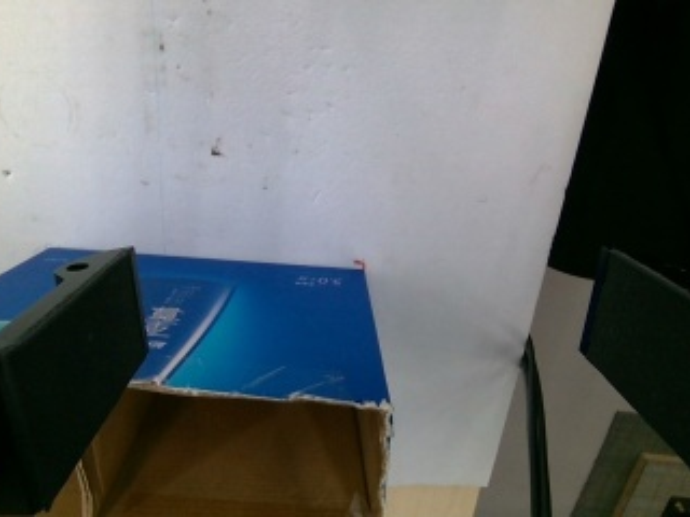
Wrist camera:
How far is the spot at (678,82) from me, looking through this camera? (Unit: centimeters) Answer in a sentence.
The distance from the camera to the spot at (678,82) is 38.7 centimeters.
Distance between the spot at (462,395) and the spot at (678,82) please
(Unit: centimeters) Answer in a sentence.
Between the spot at (462,395) and the spot at (678,82), the distance is 30.9 centimeters.
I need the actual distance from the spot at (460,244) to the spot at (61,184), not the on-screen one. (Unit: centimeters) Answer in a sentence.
The distance from the spot at (460,244) to the spot at (61,184) is 29.7 centimeters.
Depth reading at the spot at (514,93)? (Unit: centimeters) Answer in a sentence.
The depth of the spot at (514,93) is 32.4 centimeters.
